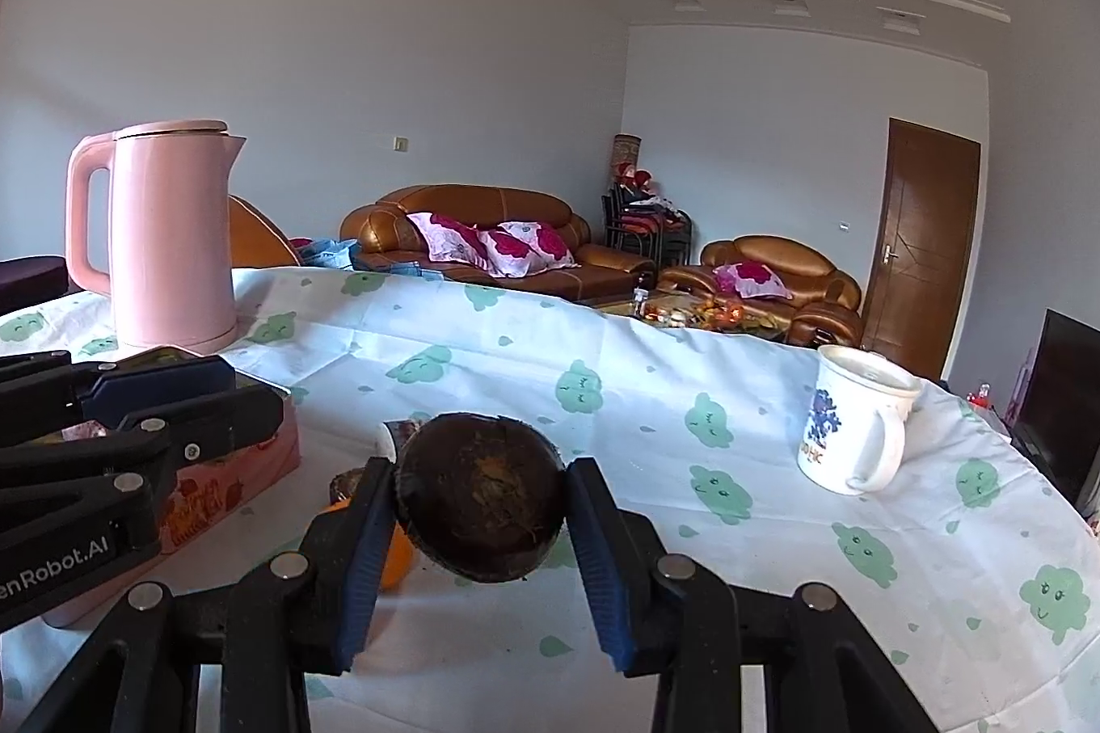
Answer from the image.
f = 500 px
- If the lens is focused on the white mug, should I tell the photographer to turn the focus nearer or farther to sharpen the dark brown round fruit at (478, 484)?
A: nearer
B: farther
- A
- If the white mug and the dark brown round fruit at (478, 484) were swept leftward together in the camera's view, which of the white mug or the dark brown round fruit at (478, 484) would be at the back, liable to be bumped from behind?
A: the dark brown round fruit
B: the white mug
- B
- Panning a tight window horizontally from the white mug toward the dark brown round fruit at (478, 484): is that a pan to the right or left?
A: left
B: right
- A
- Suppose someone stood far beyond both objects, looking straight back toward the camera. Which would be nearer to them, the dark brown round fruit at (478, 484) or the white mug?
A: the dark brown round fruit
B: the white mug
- B
